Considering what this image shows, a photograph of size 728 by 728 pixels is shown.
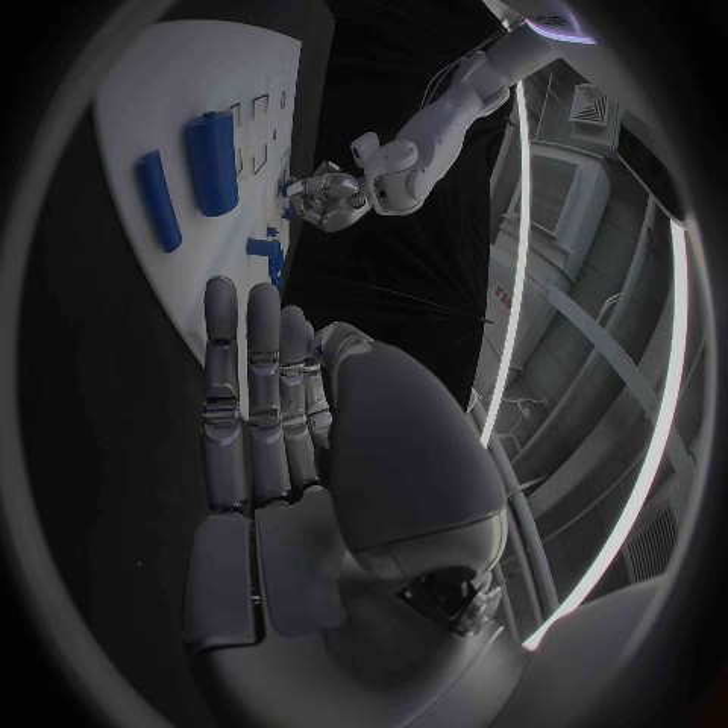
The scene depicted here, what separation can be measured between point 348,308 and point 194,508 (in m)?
1.080

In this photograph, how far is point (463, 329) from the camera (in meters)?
1.299

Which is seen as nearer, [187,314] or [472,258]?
[187,314]

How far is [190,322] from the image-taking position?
145 mm

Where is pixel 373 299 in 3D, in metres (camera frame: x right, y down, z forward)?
(0.092, -0.298, 1.160)

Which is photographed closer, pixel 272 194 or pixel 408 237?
pixel 272 194

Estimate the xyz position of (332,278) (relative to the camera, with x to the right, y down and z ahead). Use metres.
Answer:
(-0.137, -0.376, 1.082)

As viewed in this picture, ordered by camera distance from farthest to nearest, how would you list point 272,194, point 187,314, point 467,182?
point 467,182
point 272,194
point 187,314

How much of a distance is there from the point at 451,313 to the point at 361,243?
67.8 cm

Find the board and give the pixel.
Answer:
(182, 106)

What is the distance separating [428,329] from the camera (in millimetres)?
1263

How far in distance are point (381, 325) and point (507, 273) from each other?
224.7 centimetres

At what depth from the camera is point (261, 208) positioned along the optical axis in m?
0.265

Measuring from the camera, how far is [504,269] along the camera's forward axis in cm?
224.1

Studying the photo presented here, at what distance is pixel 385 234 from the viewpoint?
1.006m

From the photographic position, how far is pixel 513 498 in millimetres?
2034

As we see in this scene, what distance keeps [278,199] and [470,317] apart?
52.19 inches

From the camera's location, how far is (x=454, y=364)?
4.507 feet
